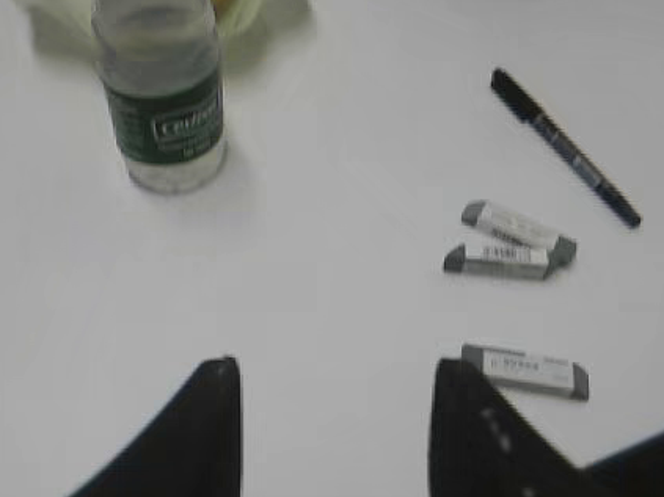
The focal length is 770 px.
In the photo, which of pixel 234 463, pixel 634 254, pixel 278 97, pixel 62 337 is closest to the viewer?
pixel 234 463

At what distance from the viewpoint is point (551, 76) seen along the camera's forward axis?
52.9 cm

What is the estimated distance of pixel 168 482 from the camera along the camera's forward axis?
0.084 m

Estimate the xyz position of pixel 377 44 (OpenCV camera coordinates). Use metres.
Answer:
(0.032, -0.144, 0.539)

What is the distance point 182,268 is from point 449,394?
12.93 inches

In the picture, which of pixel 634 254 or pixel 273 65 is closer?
pixel 634 254

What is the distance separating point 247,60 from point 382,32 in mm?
101

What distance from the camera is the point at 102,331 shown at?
39.4 cm

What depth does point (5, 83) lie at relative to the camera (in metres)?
0.493

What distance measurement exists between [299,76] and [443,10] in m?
0.131

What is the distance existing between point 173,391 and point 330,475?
86 mm

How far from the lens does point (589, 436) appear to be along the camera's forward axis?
380 mm

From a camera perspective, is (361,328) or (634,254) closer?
(361,328)

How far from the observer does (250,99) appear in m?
0.499

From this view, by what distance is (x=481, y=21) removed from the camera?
0.560m

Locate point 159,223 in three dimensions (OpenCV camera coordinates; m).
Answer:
(-0.098, -0.014, 0.436)

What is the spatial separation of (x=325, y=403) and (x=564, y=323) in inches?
5.35

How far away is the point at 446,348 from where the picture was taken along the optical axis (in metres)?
0.401

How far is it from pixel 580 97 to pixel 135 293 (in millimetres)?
318

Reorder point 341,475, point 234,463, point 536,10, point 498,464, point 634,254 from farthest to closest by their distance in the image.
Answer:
point 536,10 > point 634,254 > point 341,475 > point 234,463 > point 498,464

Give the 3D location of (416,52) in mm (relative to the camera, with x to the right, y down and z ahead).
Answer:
(59, -138, 537)

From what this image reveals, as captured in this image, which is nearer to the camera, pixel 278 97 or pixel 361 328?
pixel 361 328

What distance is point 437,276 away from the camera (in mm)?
427
